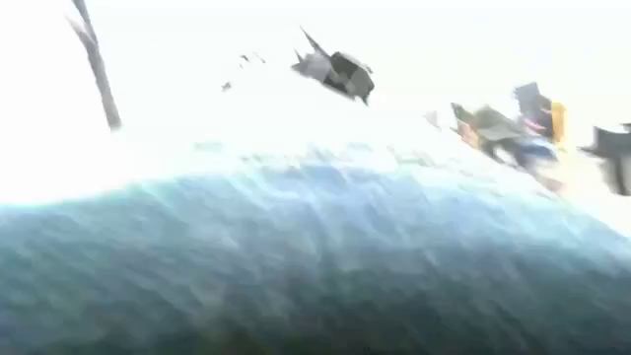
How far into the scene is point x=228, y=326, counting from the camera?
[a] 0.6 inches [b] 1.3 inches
b
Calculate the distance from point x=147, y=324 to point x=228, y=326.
0.3 inches
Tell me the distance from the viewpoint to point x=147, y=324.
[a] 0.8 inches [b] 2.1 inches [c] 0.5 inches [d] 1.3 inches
d
